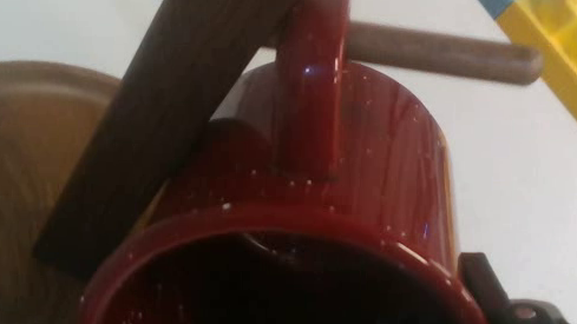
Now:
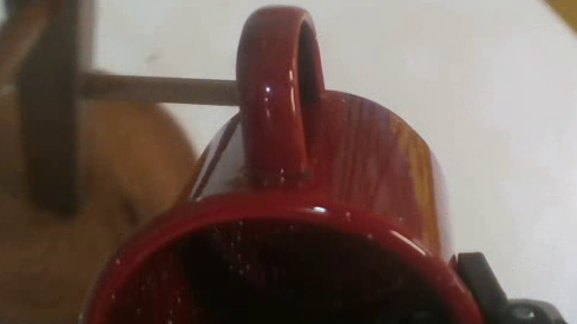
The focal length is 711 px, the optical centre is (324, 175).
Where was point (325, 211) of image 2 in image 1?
moved
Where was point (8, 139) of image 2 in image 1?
[16, 164]
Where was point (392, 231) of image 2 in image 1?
moved
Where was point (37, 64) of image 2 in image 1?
out of view
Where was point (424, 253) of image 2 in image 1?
moved
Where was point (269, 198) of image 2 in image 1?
moved
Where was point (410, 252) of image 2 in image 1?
moved
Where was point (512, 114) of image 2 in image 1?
out of view
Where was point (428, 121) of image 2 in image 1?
[507, 252]
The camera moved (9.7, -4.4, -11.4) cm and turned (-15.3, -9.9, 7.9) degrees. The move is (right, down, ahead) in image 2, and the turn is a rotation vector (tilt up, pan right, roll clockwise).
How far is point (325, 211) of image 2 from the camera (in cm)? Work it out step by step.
Same point in image 1: it moved, so can't triangulate
Depth: about 12.9 cm
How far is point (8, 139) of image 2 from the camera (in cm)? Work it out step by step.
Same point in image 1: (16, 164)
Lens distortion: small
Corrected for the turn = (16, 164) rotated by (15.3, 9.9, -7.9) degrees = (134, 9)
Shift in y = 9 - 139 = -130 px
Pixels from centre = 9 - 175 = -166 px
Depth = (focal length * move down - pixels from centre * move ahead) / shift = (711 * (-4.4) - (-166) * (-11.4)) / (-130) = (-3128.4 - 1892.4) / (-130) = -5020.8 / (-130) = 38.6 cm
